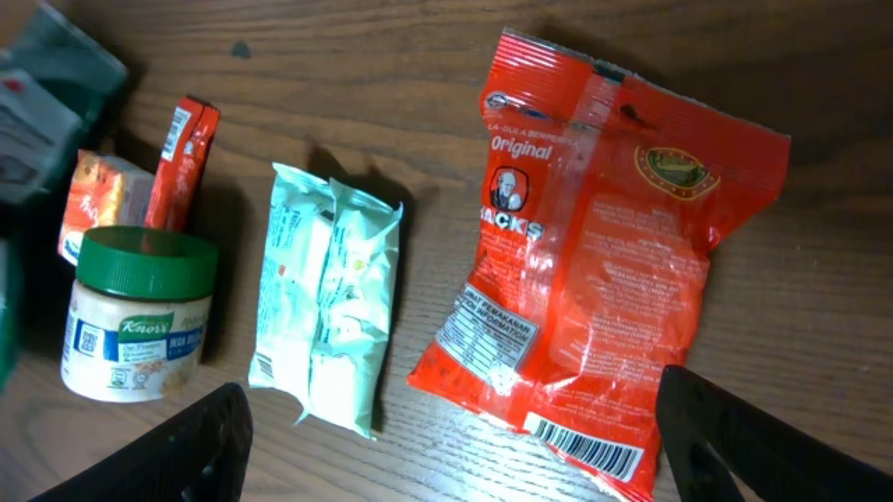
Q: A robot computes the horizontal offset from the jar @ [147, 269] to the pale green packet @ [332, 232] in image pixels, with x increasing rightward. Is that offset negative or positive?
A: positive
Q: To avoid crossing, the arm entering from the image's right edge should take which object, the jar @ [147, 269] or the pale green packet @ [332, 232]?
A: the pale green packet
